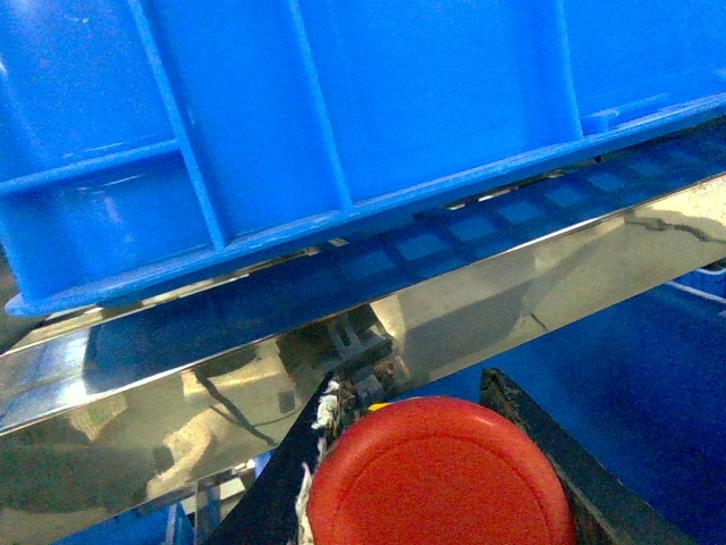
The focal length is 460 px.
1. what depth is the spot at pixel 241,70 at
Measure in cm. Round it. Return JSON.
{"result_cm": 9}
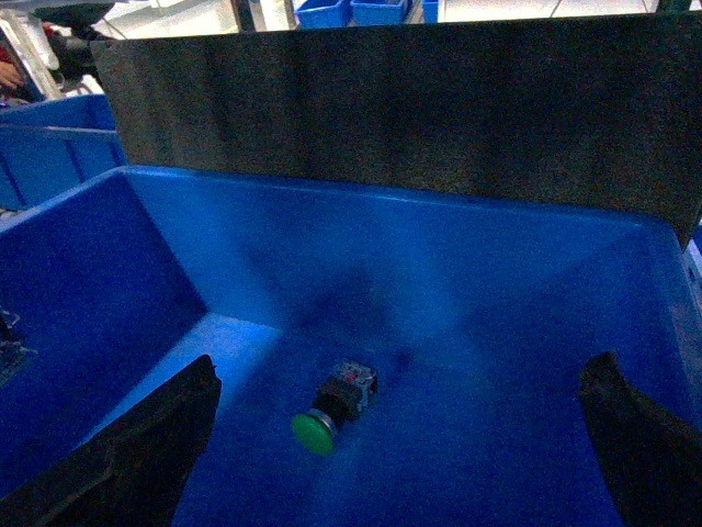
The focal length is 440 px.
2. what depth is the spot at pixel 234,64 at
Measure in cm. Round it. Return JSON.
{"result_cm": 34}
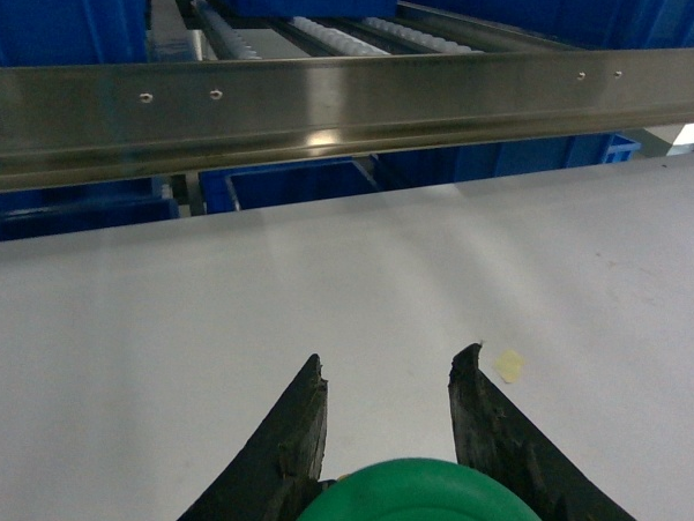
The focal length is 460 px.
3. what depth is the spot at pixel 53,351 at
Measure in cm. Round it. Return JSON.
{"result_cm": 38}
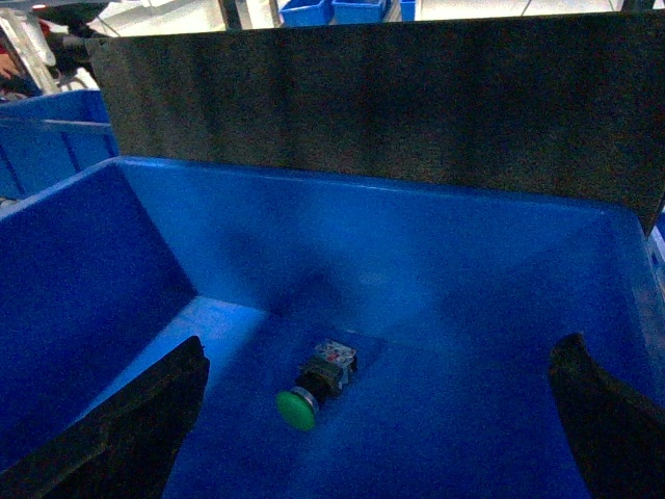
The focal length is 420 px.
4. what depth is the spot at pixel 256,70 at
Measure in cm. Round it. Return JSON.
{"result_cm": 33}
